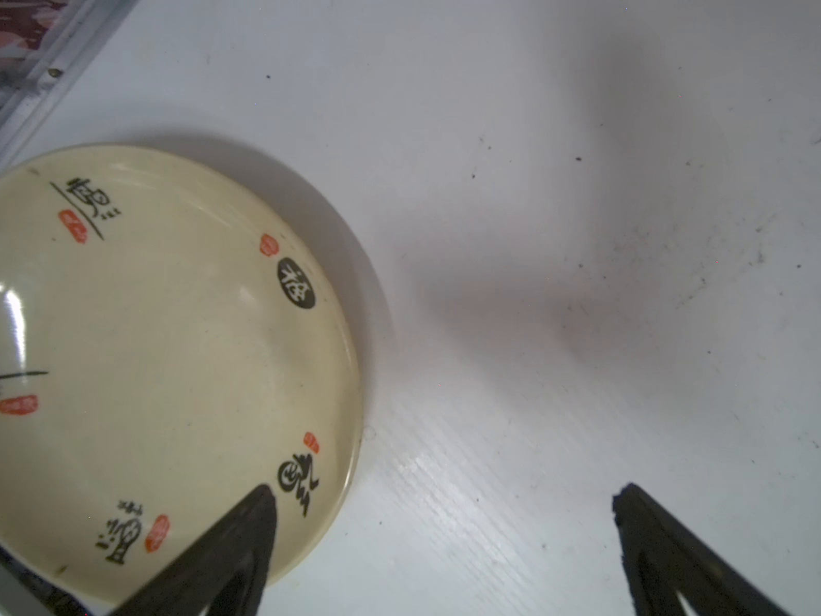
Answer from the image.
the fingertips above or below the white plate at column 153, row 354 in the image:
below
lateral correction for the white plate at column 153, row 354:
left
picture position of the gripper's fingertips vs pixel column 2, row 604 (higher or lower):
higher
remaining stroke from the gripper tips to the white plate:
2 inches
